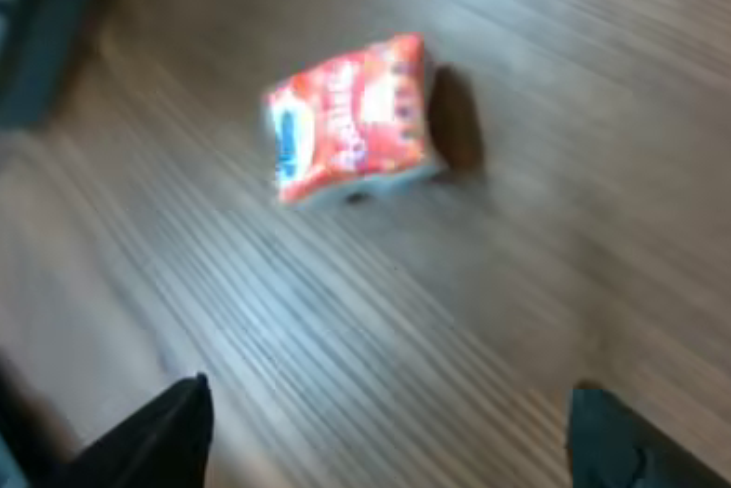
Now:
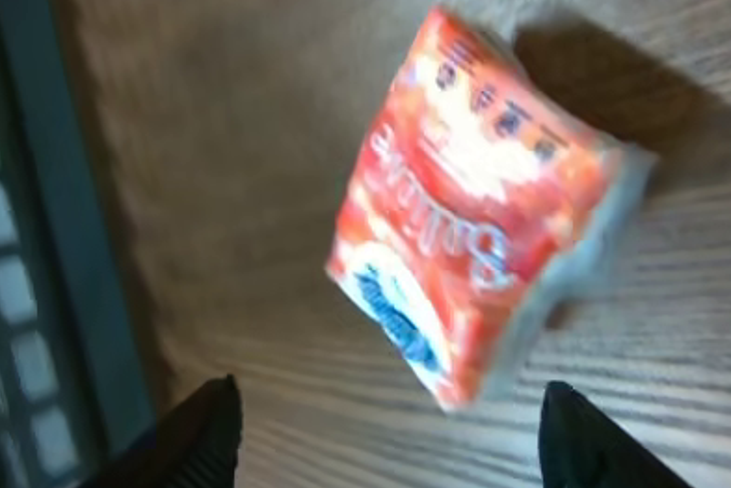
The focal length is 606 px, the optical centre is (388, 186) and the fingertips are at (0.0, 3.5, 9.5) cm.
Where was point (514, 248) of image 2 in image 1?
[365, 159]
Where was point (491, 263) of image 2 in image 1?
[352, 157]
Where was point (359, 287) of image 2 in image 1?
[282, 117]
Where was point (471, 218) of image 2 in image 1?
[359, 134]
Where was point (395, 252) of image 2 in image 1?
[314, 117]
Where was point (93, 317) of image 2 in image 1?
out of view
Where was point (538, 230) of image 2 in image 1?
[379, 159]
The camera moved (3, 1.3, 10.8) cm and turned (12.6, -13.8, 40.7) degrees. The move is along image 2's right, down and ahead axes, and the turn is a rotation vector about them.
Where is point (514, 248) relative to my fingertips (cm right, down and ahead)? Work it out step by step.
In image 1: (365, 159)
Lens distortion: small
With the camera's turn undone = (365, 159) rotated by (-12.6, 13.8, -40.7) degrees = (536, 254)
Parallax in x = 536 − 514 = 22 px
Pixels from centre = 536 − 388 = 148 px
Depth = (focal length × move right − pixels from centre × move ahead) ÷ parallax = (606 × 3 − 148 × 10.8) ÷ 22 = (1818 − 1598.4) ÷ 22 = 219.6 ÷ 22 = 10.0 cm
Right of the camera = (x − centre x) × depth ÷ focal length = (514 − 388) × 10.0 ÷ 606 = 2.1 cm
Down from the camera = (y − centre y) × depth ÷ focal length = (248 − 186) × 10.0 ÷ 606 = 1.0 cm
Offset = (right, down, depth) − fingertips = (2.1, 1.0, 10.0) − (0.0, 3.5, 9.5) = (2.1, -2.5, 0.5) cm
Between the fingers? no
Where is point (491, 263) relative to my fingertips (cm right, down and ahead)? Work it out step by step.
In image 1: (352, 157)
Lens distortion: small
With the camera's turn undone = (352, 157) rotated by (-12.6, 13.8, -40.7) degrees = (524, 262)
Parallax in x = 524 − 491 = 33 px
Pixels from centre = 524 − 388 = 136 px
Depth = (focal length × move right − pixels from centre × move ahead) ÷ parallax = (606 × 3 − 136 × 10.8) ÷ 33 = (1818 − 1468.8) ÷ 33 = 349.2 ÷ 33 = 10.6 cm
Right of the camera = (x − centre x) × depth ÷ focal length = (491 − 388) × 10.6 ÷ 606 = 1.8 cm
Down from the camera = (y − centre y) × depth ÷ focal length = (263 − 186) × 10.6 ÷ 606 = 1.3 cm
Offset = (right, down, depth) − fingertips = (1.8, 1.3, 10.6) − (0.0, 3.5, 9.5) = (1.8, -2.2, 1.1) cm
Between the fingers? no
